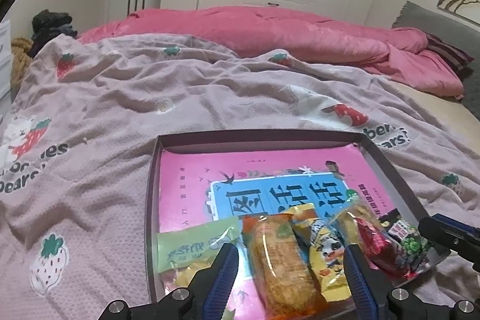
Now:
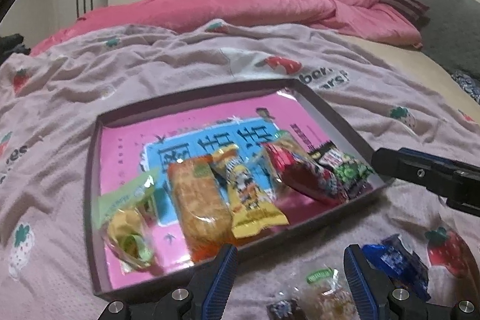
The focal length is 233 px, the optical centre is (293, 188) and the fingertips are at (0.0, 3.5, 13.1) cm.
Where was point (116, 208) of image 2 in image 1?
[184, 255]
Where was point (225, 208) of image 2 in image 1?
[308, 275]
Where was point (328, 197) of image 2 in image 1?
[396, 269]
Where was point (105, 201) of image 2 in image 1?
[168, 242]
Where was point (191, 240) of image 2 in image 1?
[274, 306]
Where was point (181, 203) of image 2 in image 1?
[265, 266]
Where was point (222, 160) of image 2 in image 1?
[305, 220]
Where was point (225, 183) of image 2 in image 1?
[306, 243]
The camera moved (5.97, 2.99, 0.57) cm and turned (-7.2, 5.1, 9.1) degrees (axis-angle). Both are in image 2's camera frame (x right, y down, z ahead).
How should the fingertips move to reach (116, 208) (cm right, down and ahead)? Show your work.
Match in image 1: (184, 255)
Lens distortion: too large to triangulate
Depth by eye: about 15.4 cm
Right of the camera: about -14.9 cm
Down from the camera: about 1.6 cm
Offset = (right, down, depth) - fingertips = (-14.9, 1.6, 15.4) - (0.0, 3.5, 13.1) = (-14.9, -1.9, 2.3) cm
Between the fingers? no
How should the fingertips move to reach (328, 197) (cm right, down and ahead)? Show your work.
Match in image 1: (396, 269)
Lens distortion: too large to triangulate
Depth by eye: about 21.3 cm
Right of the camera = (x - centre x) * depth / focal length = (328 - 293) * 21.3 / 233 = 3.2 cm
Down from the camera = (y - centre y) * depth / focal length = (197 - 188) * 21.3 / 233 = 0.8 cm
Offset = (right, down, depth) - fingertips = (3.2, 0.8, 21.3) - (0.0, 3.5, 13.1) = (3.2, -2.7, 8.2) cm
Between the fingers? no
